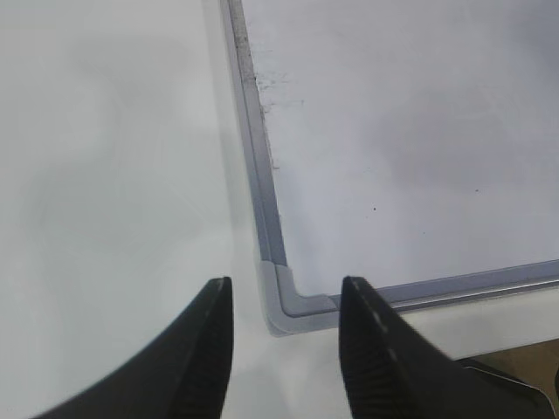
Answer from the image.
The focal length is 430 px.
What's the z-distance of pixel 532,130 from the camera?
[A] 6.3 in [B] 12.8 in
[B] 12.8 in
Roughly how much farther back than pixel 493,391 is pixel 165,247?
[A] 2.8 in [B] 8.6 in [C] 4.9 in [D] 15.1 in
[B] 8.6 in
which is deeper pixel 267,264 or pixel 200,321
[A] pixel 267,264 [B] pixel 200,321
[A] pixel 267,264
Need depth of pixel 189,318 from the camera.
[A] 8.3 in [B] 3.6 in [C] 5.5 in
[B] 3.6 in
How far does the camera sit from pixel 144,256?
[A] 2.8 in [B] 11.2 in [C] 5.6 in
[B] 11.2 in
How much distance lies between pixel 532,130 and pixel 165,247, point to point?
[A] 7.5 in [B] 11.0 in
[B] 11.0 in
